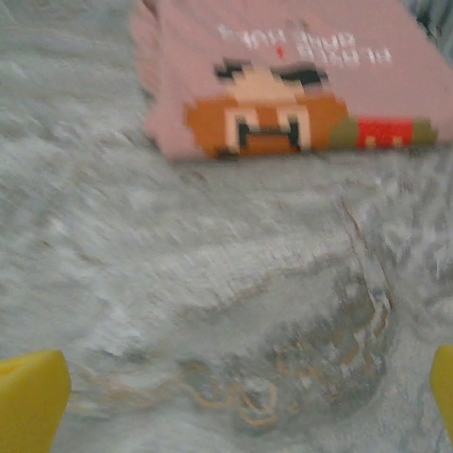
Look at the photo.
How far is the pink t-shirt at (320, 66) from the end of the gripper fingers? About 244 mm
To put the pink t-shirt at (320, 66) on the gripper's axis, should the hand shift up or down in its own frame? Up
